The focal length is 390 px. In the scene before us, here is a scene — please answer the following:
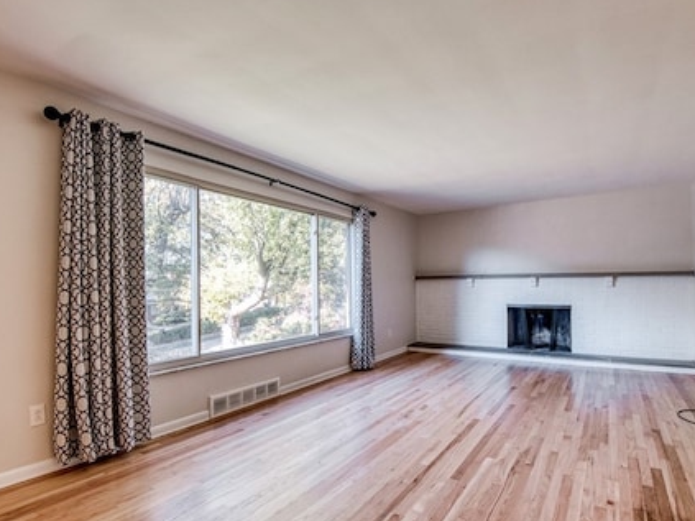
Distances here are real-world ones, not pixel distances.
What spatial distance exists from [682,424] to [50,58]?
4762 mm

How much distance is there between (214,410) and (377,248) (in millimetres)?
3112

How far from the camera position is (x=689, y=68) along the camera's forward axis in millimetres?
2073

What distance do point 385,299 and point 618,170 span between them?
11.1 feet

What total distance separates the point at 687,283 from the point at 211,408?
5.57m

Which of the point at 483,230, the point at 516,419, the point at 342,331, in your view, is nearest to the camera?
the point at 516,419

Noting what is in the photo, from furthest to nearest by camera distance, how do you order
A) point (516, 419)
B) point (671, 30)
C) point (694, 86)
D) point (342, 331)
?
point (342, 331) → point (516, 419) → point (694, 86) → point (671, 30)

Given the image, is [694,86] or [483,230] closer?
[694,86]

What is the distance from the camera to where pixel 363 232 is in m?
5.22

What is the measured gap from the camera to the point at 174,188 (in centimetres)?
334

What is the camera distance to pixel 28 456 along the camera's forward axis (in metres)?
2.48

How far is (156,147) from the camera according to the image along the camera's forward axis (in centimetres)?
312

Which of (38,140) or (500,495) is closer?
(500,495)

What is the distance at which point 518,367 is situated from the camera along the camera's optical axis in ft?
16.0

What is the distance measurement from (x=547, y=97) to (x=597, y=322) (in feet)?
12.5

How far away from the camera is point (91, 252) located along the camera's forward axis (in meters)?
2.66

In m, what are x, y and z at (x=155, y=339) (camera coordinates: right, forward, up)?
(-1.43, 3.13, -0.60)

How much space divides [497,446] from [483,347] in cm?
354

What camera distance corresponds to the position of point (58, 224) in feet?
8.67

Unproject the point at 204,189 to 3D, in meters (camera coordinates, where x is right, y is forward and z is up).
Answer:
(-1.19, 3.53, 0.60)

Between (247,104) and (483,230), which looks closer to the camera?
(247,104)

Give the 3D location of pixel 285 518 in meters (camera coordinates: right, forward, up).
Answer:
(-0.28, 1.89, -1.24)

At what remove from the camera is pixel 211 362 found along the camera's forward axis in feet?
11.3
